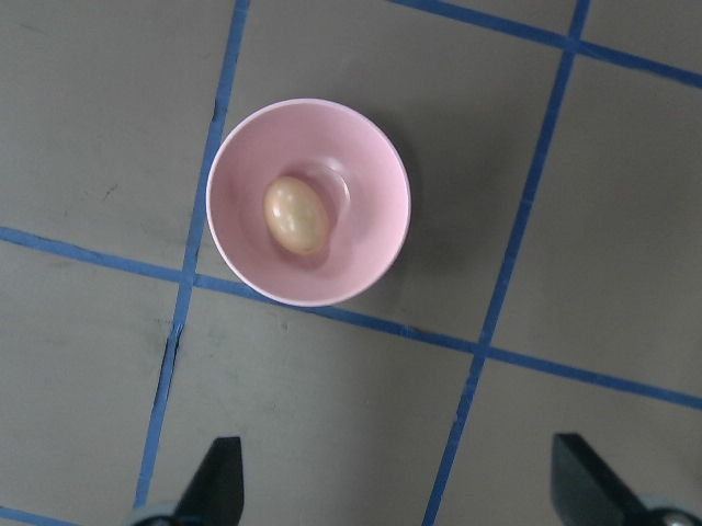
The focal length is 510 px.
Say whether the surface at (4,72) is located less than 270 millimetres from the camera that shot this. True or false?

False

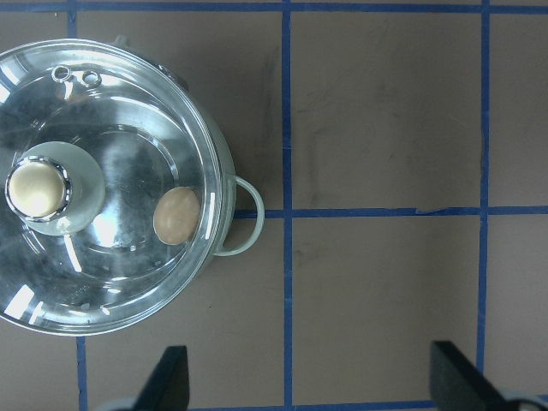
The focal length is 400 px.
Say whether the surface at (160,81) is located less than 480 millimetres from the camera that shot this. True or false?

True

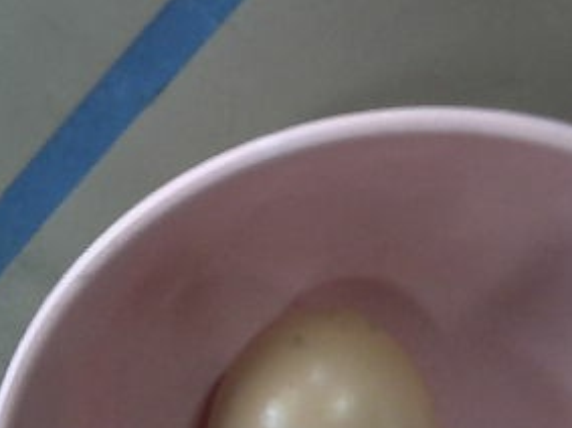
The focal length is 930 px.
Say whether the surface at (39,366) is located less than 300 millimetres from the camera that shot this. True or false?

True

